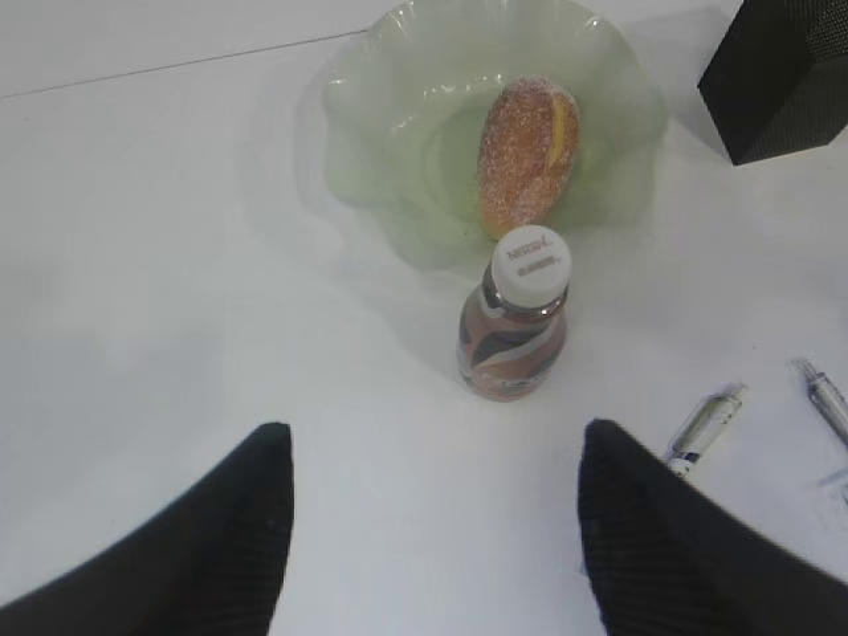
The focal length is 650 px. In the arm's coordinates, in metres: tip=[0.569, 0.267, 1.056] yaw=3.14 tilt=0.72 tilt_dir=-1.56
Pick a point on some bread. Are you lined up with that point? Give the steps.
Bread: at (528, 145)
Where the gripper would land if lowered vertically: (436, 515)
Gap right in the picture ≈ 0.056 m
Gap up in the picture ≈ 0.212 m
Picture right, in the arm's axes = (cos(yaw), sin(yaw)) = (cos(3.14), sin(3.14)) = (-1.000, 0.002)
Picture up, in the arm's axes = (-sin(yaw), cos(yaw)) = (-0.002, -1.000)
Move = gap right * picture right + gap up * picture up = 0.056 * (-1.000, 0.002) + 0.212 * (-0.002, -1.000) = (-0.056, -0.212) m
Target = tip + move = (0.569, 0.267) + (-0.056, -0.212) = (0.513, 0.055) m
Length of the move = sqrt((-0.056)^2 + (-0.212)^2) = 0.219 m
Lined up (within 0.02 m)? 0.219 >= 0.02, so no
